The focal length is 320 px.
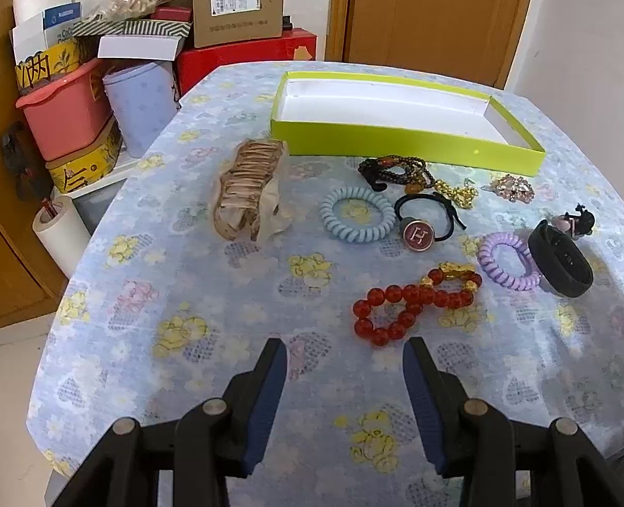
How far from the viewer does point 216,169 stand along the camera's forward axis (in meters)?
0.257

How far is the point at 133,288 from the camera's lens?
178 millimetres

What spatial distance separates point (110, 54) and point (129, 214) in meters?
0.633

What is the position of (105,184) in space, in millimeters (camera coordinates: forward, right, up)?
(713, -561, 186)

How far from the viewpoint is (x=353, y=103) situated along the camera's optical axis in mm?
351

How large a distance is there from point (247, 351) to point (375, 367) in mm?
65

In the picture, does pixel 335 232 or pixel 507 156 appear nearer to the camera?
pixel 335 232

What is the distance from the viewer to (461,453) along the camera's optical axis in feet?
0.192

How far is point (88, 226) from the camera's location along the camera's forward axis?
2.593 ft

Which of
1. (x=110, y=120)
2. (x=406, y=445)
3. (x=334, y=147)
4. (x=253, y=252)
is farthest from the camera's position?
(x=110, y=120)

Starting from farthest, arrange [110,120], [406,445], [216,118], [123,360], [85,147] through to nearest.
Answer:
1. [110,120]
2. [85,147]
3. [216,118]
4. [123,360]
5. [406,445]

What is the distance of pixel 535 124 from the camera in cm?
38.5

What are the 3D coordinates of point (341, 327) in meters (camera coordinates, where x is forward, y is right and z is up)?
(0.165, 0.015, -0.039)

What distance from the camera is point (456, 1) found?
827 mm

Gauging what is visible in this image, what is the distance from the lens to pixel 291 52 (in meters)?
0.777

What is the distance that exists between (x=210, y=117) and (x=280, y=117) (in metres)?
0.084

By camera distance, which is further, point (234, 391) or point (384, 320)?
point (384, 320)

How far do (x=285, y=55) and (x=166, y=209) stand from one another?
767 mm

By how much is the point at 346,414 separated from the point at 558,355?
0.137 metres

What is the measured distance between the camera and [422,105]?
0.362m

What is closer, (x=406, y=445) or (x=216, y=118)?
(x=406, y=445)

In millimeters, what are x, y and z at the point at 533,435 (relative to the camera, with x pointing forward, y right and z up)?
(59, 58, -49)

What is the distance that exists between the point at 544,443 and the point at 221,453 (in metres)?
0.083
